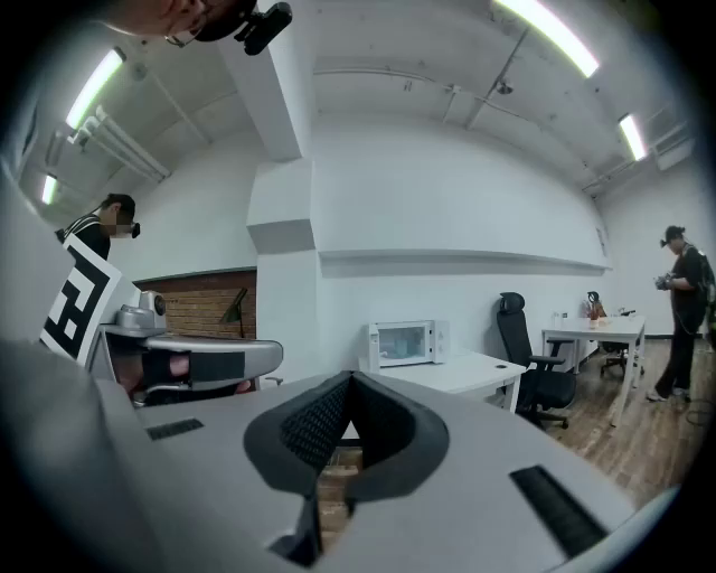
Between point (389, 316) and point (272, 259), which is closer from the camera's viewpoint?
point (272, 259)

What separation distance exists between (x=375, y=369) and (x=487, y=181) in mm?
1783

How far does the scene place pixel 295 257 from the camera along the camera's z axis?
3.256 ft

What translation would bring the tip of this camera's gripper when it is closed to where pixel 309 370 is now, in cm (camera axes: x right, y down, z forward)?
(-27.4, 43.9, 80.2)

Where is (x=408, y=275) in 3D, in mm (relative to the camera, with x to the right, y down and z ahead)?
(370, -79, 1184)

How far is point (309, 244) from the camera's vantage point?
97.9cm

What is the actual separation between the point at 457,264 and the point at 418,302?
1.469ft

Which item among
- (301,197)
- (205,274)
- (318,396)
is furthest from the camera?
(205,274)

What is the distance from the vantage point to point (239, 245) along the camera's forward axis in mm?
1042

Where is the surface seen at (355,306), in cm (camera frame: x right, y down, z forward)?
(-1.6, 13.2, 114.7)

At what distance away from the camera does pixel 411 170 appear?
3.732 feet

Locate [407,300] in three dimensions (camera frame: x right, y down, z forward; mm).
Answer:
(354, 97, 1161)

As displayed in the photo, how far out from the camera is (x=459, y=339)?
1133mm

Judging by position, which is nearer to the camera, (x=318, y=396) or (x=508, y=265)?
(x=318, y=396)

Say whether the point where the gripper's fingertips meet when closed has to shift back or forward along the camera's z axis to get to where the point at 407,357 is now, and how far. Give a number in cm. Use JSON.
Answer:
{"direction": "forward", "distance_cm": 77.0}

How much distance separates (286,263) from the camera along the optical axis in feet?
3.238

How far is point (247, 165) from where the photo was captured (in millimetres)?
1125

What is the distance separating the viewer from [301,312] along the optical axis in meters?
0.951

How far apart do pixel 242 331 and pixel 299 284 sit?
558 mm

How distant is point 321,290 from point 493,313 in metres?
1.374

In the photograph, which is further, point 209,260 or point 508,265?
point 508,265

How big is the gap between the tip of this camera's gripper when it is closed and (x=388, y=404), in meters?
0.041

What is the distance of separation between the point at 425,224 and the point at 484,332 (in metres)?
0.974

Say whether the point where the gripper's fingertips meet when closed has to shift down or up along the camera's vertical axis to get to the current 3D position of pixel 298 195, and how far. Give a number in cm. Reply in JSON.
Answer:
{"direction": "up", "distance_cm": 59.1}

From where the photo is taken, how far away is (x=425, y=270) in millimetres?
1194

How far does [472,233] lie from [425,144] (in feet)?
3.000

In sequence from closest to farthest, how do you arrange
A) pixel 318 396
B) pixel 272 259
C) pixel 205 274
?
pixel 318 396 → pixel 272 259 → pixel 205 274
